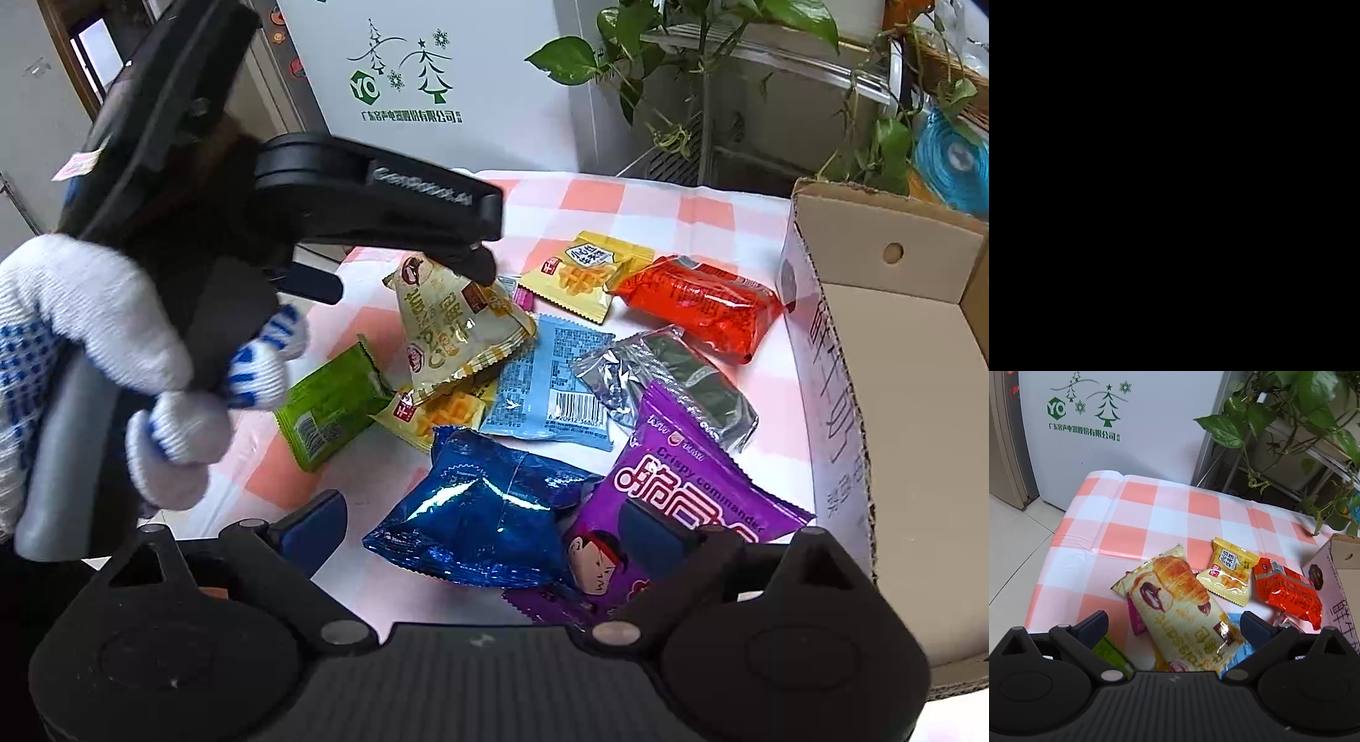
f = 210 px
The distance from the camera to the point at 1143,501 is 12.9 in.
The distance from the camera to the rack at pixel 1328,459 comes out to 10.7 in.
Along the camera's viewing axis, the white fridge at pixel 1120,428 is 13.2 in out.
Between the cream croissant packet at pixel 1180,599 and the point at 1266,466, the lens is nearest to the cream croissant packet at pixel 1180,599.
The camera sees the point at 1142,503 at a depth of 12.8 in.
